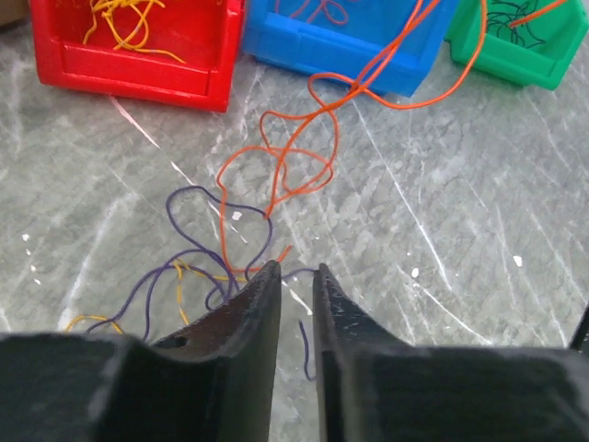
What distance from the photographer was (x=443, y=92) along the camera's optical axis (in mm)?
405

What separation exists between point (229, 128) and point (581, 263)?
34.0 centimetres

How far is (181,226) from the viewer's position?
0.27 metres

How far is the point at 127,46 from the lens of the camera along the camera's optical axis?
310mm

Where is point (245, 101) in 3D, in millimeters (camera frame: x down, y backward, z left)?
(-99, -331, 40)

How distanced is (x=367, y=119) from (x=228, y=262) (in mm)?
187

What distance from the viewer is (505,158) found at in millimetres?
388

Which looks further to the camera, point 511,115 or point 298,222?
point 511,115

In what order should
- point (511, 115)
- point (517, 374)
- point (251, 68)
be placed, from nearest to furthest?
point (517, 374), point (251, 68), point (511, 115)

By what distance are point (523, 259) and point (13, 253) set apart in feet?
1.25

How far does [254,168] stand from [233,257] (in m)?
0.07

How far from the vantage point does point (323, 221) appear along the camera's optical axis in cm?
30.2

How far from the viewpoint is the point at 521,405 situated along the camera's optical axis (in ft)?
0.10

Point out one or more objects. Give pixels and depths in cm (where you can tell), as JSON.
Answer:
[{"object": "orange cable", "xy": [280, 166]}, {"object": "green bin", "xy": [513, 64], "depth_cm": 40.2}]

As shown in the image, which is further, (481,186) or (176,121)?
(481,186)

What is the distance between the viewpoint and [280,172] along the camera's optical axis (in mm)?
311

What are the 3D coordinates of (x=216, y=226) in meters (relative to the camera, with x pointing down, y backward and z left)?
(0.004, -0.279, 0.054)

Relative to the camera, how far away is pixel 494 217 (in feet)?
1.15
